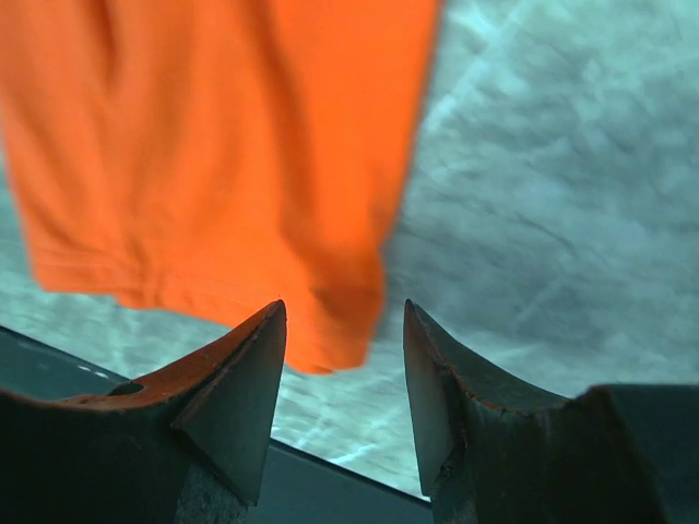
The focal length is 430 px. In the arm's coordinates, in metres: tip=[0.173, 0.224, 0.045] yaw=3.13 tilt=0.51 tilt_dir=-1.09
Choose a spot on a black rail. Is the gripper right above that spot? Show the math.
Black rail: at (328, 491)
Where the gripper would land: (366, 272)
Error right in the image ≈ -0.022 m
Error up in the image ≈ -0.143 m
Image right, in the arm's axes = (cos(yaw), sin(yaw)) = (cos(3.13), sin(3.13)) = (-1.000, 0.012)
Image up, in the arm's axes = (-sin(yaw), cos(yaw)) = (-0.012, -1.000)
Move = error right * image right + error up * image up = -0.022 * (-1.000, 0.012) + (-0.143) * (-0.012, -1.000) = (0.024, 0.143) m
Target = tip + move = (0.173, 0.224) + (0.024, 0.143) = (0.197, 0.367) m
Length of the move = sqrt(0.024^2 + 0.143^2) = 0.145 m
Lined up (within 0.02 m)? 0.145 >= 0.02, so no
